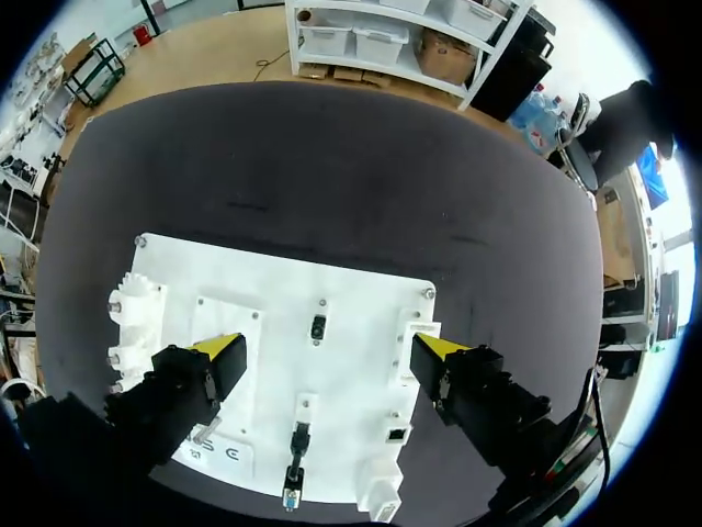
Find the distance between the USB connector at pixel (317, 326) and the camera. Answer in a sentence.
Its depth is about 15.9 centimeters.

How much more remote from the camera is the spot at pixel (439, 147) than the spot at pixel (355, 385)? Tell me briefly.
5.5 centimeters farther.

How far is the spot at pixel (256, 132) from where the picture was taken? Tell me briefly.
Close to 21.1 centimeters.

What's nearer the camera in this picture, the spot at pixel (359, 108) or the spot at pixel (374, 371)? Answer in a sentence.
It's the spot at pixel (374, 371).

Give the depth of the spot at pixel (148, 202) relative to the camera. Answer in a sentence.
It's 19.0 centimeters away.

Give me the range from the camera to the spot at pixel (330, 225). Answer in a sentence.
The spot at pixel (330, 225) sits about 19.7 centimeters away.

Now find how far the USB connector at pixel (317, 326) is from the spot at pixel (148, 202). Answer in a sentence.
They're about 22.7 centimeters apart.

